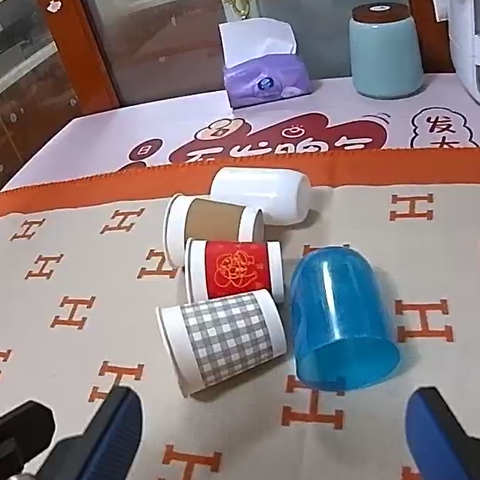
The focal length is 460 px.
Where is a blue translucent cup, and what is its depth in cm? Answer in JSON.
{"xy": [341, 315], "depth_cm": 31.0}
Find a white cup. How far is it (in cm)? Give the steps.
Pixel: (262, 195)
Edge pixels: (210, 192), (309, 200)
Apparent span = √((309 − 210)² + (200 − 192)²) = 99 px
Actual span ≈ 10.0 cm
Depth = focal length × actual span ÷ apparent span = 460 × 10.0 ÷ 99 = 46.5 cm
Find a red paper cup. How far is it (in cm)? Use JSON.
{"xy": [235, 268], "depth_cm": 37.1}
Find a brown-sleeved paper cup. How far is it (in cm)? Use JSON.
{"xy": [212, 221], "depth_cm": 41.9}
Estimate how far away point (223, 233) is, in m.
0.414
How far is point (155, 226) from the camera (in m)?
0.532
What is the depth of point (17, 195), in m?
0.697
